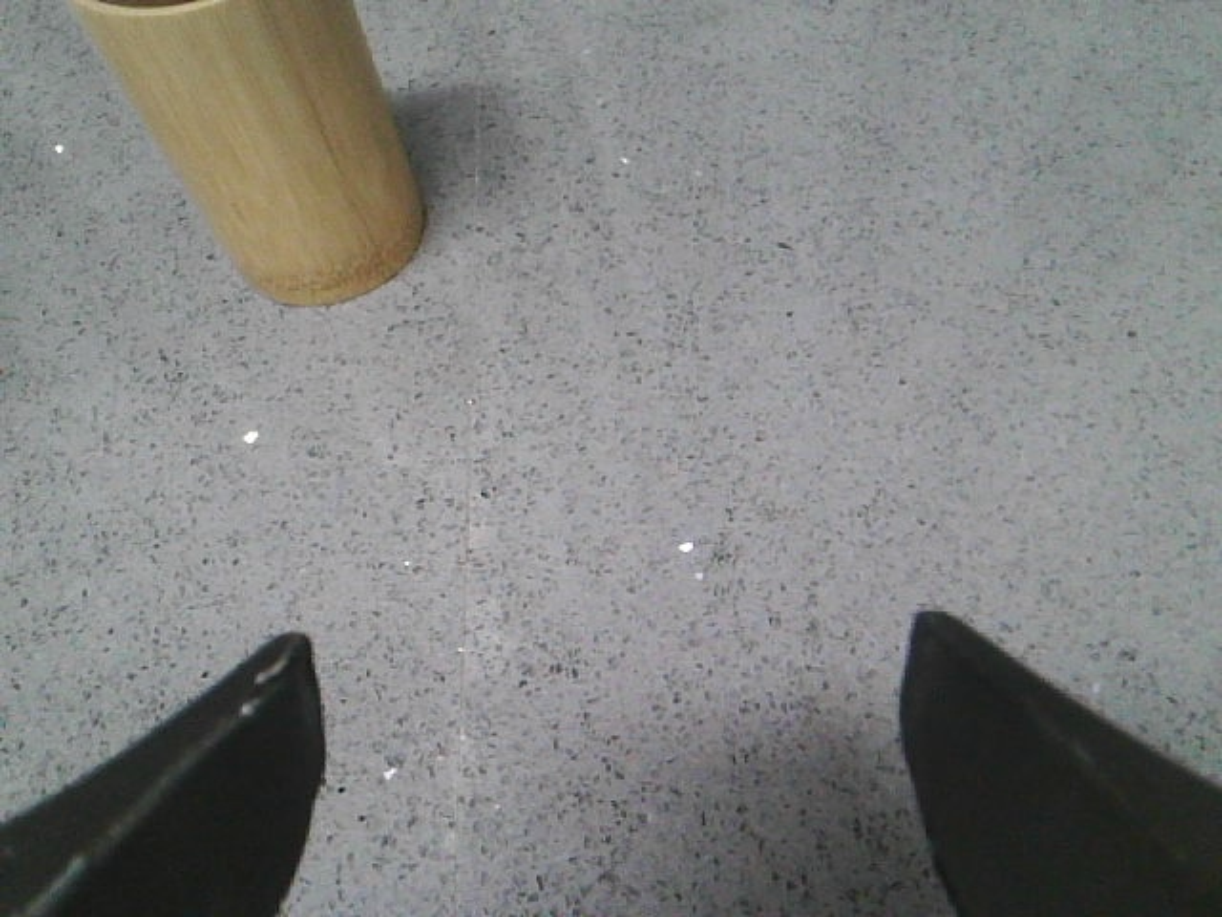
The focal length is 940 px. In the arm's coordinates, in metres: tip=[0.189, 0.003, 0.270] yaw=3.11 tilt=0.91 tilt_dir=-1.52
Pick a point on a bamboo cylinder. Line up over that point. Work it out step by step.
Bamboo cylinder: at (256, 94)
Spot straight below the gripper: (698, 869)
Error right in the picture ~ -0.111 m
Error up in the picture ~ 0.201 m
Picture right, in the arm's axes = (cos(yaw), sin(yaw)) = (cos(3.11), sin(3.11)) = (-1.000, 0.032)
Picture up, in the arm's axes = (-sin(yaw), cos(yaw)) = (-0.032, -1.000)
Move = error right * picture right + error up * picture up = -0.111 * (-1.000, 0.032) + 0.201 * (-0.032, -1.000) = (0.105, -0.205) m
New position = tip + move = (0.189, 0.003) + (0.105, -0.205) = (0.294, -0.202) m
Length of the move = sqrt(0.105**2 + (-0.205)**2) = 0.230 m
Already lined up (within 0.02 m)? 0.230 >= 0.02, so no
